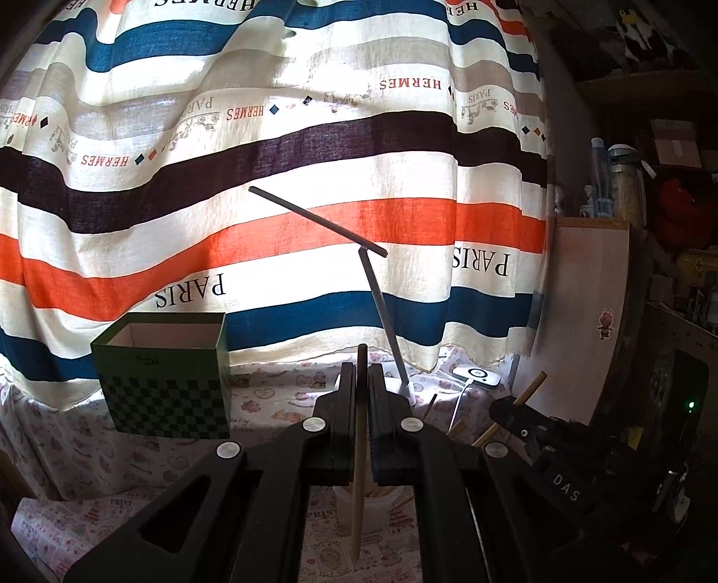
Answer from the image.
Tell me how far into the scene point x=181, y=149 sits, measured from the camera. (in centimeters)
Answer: Looks like 24.1cm.
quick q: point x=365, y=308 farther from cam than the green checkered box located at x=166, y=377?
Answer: yes
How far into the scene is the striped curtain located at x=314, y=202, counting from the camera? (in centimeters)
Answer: That's 39.2cm.
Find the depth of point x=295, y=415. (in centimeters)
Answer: 36.9cm, roughly.
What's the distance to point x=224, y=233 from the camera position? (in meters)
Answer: The depth is 0.391m.
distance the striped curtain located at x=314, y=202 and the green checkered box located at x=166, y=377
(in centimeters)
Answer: That's roughly 31.3cm.
